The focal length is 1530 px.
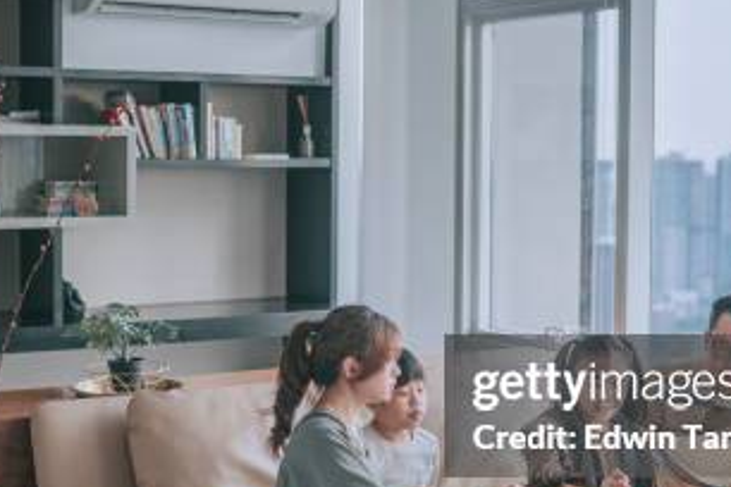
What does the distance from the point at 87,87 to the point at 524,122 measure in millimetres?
1716

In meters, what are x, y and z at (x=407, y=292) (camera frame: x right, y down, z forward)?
(0.18, 0.21, 6.51)

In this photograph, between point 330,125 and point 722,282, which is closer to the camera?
point 722,282

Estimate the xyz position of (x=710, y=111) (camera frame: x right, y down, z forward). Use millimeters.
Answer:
(1113, -428, 4971)

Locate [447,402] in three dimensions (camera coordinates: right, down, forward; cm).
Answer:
(24, 46, 439)

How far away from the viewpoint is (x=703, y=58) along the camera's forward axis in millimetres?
5002

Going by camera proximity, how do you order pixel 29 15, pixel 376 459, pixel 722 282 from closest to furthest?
1. pixel 376 459
2. pixel 722 282
3. pixel 29 15

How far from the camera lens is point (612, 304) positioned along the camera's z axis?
5310 mm

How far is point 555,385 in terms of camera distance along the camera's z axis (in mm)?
3434

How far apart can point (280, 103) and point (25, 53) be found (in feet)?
3.86

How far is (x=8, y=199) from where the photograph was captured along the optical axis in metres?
5.65

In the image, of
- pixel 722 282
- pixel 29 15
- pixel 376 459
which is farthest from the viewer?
pixel 29 15

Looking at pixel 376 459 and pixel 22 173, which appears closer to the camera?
pixel 376 459

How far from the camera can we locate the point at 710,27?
4.97 meters

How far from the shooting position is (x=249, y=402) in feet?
12.7

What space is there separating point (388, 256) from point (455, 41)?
1005mm

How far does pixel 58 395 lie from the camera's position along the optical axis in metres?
4.06

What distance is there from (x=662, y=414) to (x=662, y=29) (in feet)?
6.00

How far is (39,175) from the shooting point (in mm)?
5746

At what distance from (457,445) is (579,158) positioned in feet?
5.12

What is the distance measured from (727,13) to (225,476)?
7.50 ft

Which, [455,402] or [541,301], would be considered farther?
[541,301]

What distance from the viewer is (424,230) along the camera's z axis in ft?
21.0
